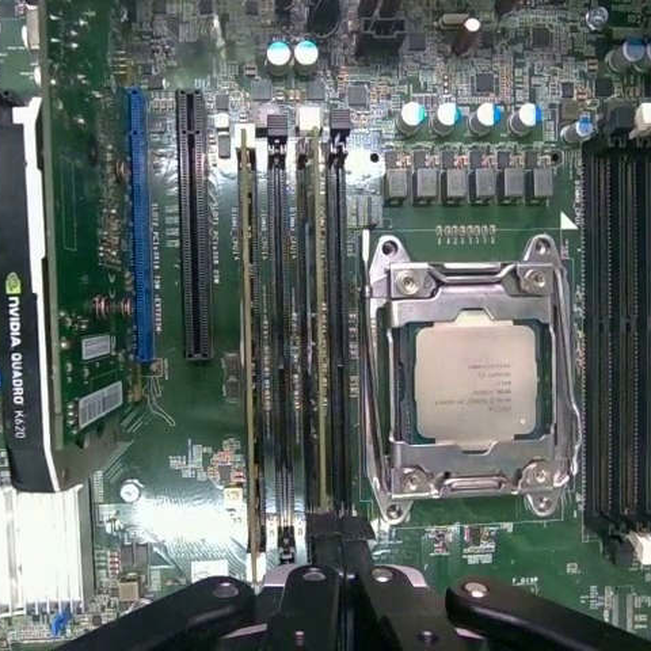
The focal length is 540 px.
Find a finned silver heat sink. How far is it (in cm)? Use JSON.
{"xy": [14, 549], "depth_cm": 17.7}
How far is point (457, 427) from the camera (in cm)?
18.8
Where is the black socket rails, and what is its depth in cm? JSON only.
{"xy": [277, 339], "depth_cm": 18.8}
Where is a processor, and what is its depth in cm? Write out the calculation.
Pixel: (474, 380)
Endpoints: (476, 312), (476, 449)
Size in pixels = 449 - 312 = 137 px
True size ≈ 4.8 cm
Depth = focal length × true size / size in pixels = 540 × 4.8 / 137 = 18.9 cm
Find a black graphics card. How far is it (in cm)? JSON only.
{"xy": [22, 273], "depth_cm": 11.7}
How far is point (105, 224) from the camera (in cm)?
14.6
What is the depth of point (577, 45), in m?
0.19
